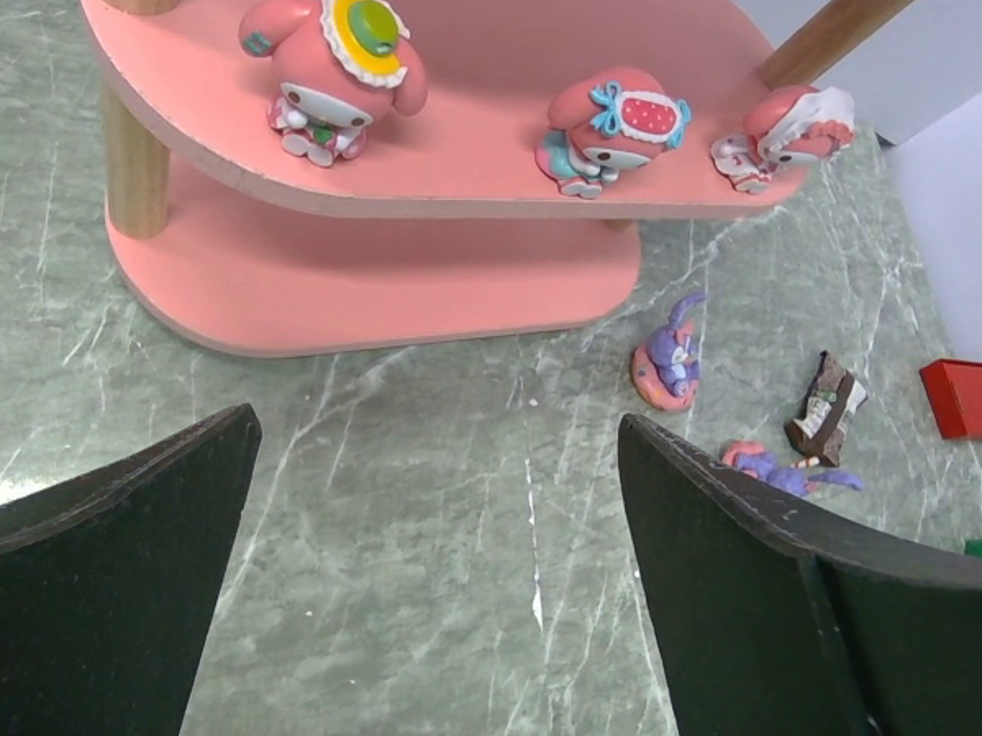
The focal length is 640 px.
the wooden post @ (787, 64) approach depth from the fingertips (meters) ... 0.294
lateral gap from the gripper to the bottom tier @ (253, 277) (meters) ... 0.121 to the left
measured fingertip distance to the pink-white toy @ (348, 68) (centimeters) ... 11.0
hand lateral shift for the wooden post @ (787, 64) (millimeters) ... 199 to the right
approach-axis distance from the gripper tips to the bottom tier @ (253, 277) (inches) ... 7.7
